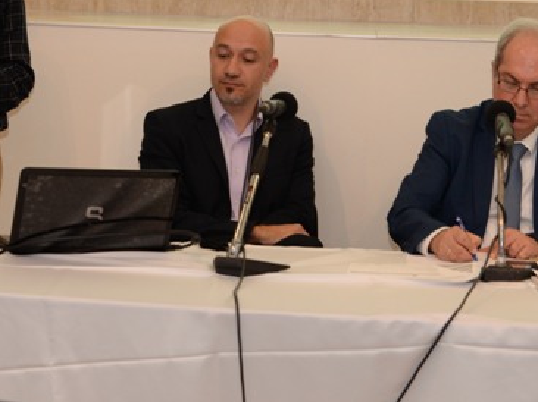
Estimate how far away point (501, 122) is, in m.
5.197
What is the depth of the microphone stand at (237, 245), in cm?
515.0
